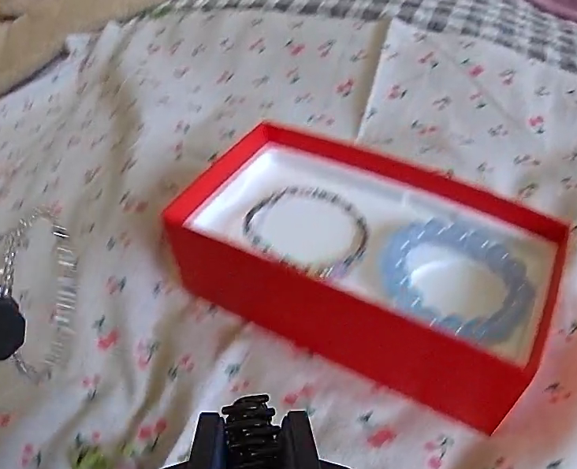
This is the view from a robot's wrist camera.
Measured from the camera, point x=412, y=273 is 21.2 centimeters away.
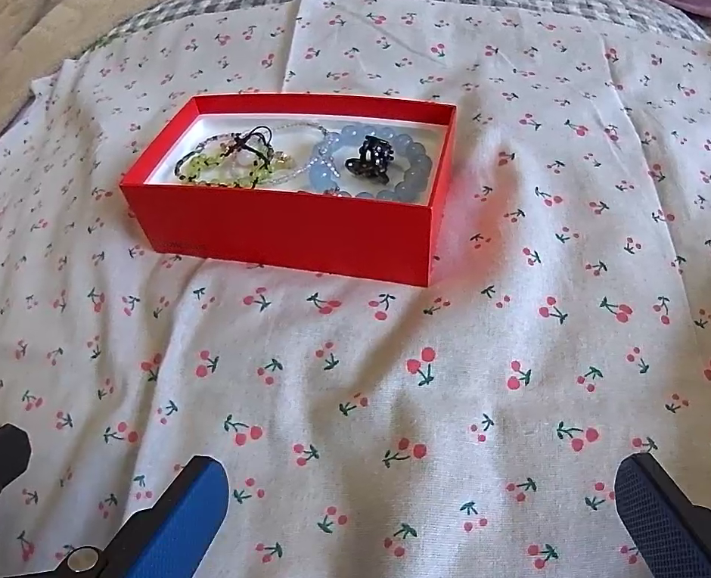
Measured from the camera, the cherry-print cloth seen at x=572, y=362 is 20.1 centimeters away.
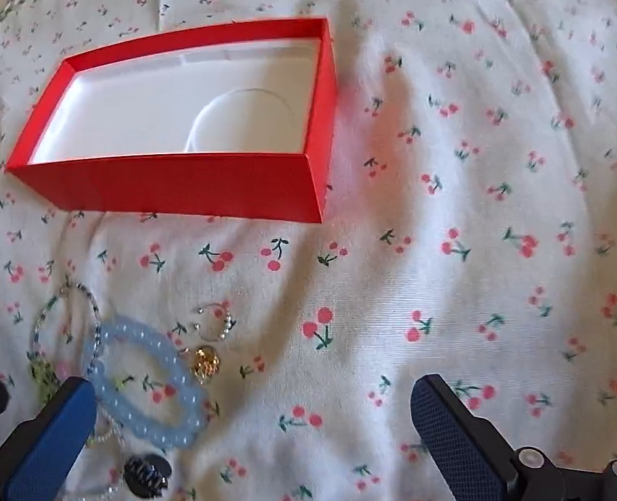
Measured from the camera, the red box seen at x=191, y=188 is 16.9 centimeters away.
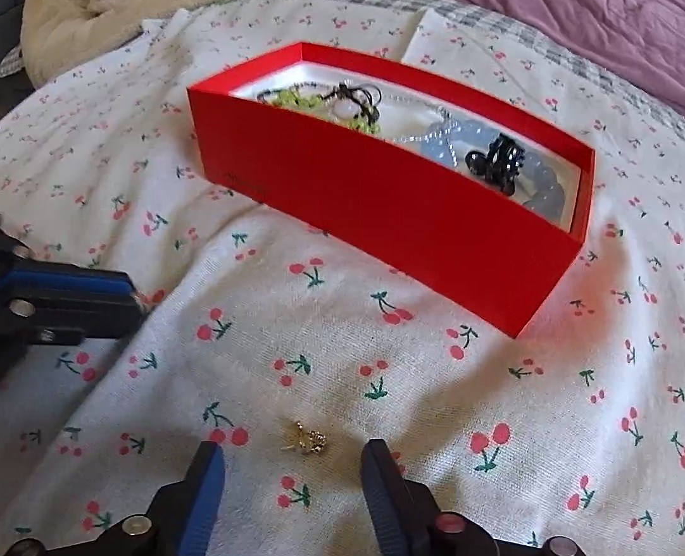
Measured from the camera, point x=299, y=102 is 17.9 centimeters away.
